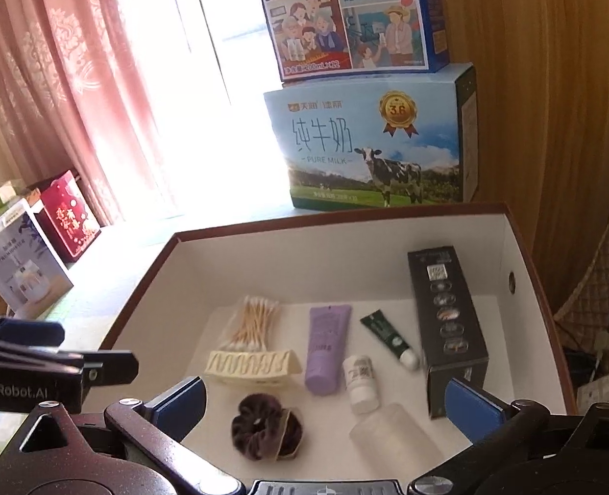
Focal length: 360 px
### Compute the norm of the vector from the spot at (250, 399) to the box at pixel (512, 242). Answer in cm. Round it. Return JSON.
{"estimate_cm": 26}

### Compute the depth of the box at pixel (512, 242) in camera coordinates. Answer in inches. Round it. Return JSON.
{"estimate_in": 11}

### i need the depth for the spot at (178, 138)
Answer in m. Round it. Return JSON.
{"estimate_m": 1.54}

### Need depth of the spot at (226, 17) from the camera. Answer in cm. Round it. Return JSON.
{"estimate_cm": 140}

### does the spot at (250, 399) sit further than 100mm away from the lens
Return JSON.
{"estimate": true}

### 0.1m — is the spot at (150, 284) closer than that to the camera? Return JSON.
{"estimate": false}

